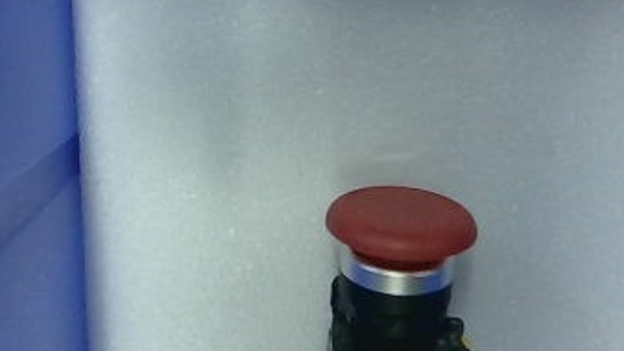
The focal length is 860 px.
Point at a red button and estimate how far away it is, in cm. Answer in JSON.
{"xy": [407, 229], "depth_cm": 20.8}
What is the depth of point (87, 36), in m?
0.230
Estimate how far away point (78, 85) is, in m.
0.233
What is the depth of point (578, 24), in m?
0.229
